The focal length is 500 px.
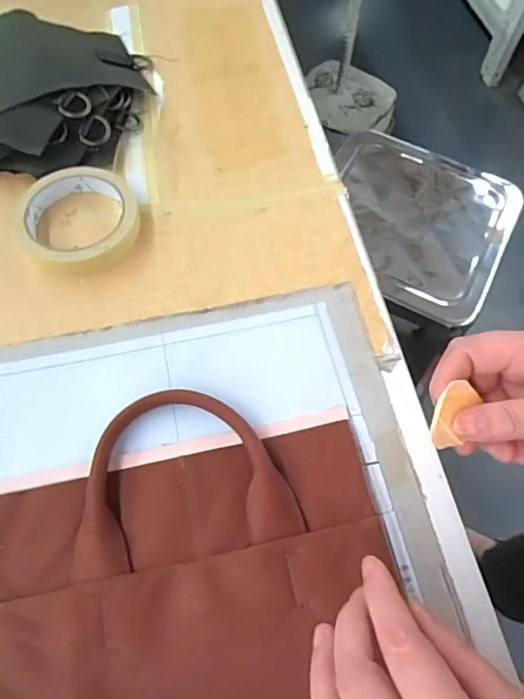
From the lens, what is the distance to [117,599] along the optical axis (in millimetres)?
289

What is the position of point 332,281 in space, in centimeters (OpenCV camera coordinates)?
(5.7, -5.5, 40.0)

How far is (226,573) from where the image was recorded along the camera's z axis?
0.30 metres

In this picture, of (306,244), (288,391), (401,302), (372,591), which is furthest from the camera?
(401,302)

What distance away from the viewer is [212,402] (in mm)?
341

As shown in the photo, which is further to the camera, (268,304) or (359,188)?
(359,188)

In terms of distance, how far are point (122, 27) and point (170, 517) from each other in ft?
1.68

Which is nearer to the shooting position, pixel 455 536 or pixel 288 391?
pixel 455 536

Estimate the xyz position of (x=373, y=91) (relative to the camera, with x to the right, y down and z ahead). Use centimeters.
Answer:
(28.8, -66.3, 128.9)

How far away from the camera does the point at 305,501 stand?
31.7 centimetres

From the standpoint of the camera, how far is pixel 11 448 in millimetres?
338

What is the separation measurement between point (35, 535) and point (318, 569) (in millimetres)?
174

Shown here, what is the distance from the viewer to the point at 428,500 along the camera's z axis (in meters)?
0.32

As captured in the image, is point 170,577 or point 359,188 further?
point 359,188

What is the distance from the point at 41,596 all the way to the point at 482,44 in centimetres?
201.2

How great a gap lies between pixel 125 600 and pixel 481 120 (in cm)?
179.0

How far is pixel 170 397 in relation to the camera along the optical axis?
1.126 ft

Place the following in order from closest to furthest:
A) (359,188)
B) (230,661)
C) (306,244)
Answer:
(230,661) < (306,244) < (359,188)

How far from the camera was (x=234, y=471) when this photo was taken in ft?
1.08

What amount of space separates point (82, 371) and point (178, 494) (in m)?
0.12

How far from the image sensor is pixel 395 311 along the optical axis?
65.7 cm

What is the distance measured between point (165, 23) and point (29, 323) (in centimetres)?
37.2

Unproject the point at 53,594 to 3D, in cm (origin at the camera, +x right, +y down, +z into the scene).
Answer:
(-12.1, 14.2, 29.1)
